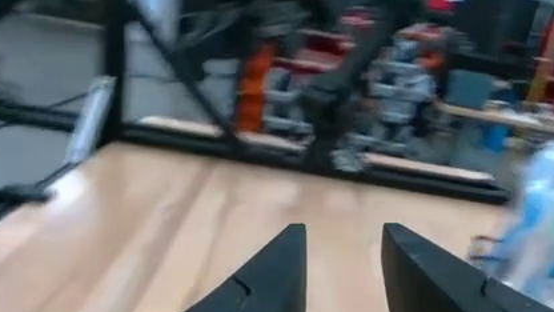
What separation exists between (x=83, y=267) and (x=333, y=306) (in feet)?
0.810

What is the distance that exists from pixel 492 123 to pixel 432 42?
0.526 meters

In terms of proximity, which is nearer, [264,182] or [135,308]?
[135,308]

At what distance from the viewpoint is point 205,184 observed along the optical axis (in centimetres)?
64.4

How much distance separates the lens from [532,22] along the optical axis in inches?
166.78

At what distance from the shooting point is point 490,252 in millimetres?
366

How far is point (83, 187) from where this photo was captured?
1.887 feet

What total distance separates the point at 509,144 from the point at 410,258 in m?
4.620

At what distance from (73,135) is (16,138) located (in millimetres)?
94

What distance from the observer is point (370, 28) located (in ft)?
2.477

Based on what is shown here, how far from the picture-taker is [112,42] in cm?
69.4

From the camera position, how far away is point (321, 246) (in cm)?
52.6

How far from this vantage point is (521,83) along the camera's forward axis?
8.943 ft

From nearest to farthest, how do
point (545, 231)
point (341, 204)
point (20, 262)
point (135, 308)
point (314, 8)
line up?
point (545, 231), point (135, 308), point (20, 262), point (314, 8), point (341, 204)

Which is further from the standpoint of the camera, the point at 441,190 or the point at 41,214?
the point at 441,190

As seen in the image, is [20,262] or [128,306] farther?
[20,262]

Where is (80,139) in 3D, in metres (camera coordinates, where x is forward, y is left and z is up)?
(0.666, 0.296, 0.025)

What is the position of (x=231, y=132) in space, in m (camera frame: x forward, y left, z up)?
(0.736, 0.076, 0.039)

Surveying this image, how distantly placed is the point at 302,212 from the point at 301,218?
15 millimetres

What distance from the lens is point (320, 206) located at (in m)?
0.634

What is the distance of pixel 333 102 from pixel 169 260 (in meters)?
0.379

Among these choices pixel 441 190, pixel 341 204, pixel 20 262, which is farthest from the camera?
pixel 441 190

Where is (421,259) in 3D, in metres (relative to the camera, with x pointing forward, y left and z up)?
(0.080, -0.028, -0.020)
